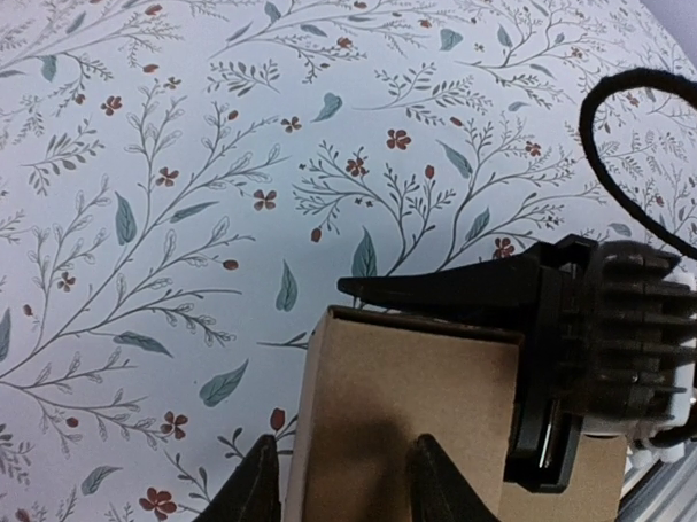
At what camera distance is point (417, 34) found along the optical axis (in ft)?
0.902

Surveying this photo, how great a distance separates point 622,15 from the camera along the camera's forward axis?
0.363 m

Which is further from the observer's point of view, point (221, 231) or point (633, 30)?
point (633, 30)

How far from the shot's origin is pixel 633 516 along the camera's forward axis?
19.1cm

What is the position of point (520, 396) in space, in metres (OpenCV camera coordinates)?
(0.059, 0.047, 0.120)

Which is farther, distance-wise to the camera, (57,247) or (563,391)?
(57,247)

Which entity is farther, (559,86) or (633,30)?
(633,30)

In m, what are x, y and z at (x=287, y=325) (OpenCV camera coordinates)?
(-0.032, 0.033, 0.200)

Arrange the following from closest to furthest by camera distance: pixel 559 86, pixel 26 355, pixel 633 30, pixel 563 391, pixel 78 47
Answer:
pixel 563 391 → pixel 26 355 → pixel 78 47 → pixel 559 86 → pixel 633 30

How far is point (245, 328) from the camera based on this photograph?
19.6 centimetres

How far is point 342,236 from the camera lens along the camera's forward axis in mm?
218

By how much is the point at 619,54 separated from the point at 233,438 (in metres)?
0.507

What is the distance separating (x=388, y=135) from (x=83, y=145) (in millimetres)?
204

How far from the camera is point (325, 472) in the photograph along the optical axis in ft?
0.298

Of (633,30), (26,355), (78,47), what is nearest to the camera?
(26,355)

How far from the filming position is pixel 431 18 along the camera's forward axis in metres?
0.284

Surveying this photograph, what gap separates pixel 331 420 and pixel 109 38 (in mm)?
321

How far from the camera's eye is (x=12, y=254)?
0.184 m

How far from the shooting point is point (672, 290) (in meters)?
0.051

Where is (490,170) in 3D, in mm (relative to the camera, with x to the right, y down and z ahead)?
(95, -60, 245)

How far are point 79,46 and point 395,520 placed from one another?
1.199ft

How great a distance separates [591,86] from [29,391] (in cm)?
49.5

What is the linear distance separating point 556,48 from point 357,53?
0.205m
